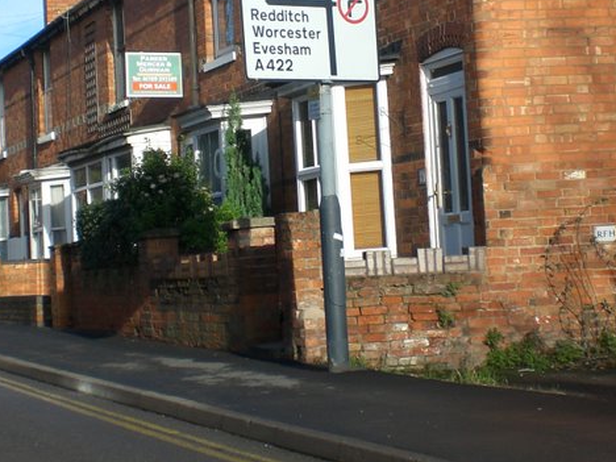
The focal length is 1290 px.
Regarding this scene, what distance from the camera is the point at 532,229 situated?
13.8 metres

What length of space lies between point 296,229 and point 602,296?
11.0 ft

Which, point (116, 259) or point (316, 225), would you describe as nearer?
point (316, 225)

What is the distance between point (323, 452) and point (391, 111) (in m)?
7.67

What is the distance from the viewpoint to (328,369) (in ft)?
41.9

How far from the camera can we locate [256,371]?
42.8 feet

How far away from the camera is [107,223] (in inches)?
783

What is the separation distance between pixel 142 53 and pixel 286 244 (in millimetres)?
9011

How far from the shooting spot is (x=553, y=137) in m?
14.0

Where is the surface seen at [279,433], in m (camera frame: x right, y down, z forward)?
(-0.21, 1.44, 9.37)

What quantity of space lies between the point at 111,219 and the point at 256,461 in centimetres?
1143

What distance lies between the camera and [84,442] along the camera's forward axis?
9730 mm

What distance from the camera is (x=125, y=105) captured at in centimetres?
2516

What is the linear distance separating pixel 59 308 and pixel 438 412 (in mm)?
13846

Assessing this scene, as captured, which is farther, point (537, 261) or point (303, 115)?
point (303, 115)

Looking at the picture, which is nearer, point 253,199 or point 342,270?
point 342,270

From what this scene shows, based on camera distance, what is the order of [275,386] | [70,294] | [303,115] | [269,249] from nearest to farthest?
[275,386], [269,249], [303,115], [70,294]

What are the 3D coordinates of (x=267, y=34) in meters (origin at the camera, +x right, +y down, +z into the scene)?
(-0.38, -1.87, 12.24)

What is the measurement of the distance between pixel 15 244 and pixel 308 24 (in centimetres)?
2203

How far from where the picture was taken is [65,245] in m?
22.7

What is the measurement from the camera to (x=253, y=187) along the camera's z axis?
1910 cm

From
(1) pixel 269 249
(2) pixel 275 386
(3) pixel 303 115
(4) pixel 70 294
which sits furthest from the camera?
(4) pixel 70 294

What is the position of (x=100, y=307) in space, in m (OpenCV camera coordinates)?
(-3.30, 1.21, 20.62)
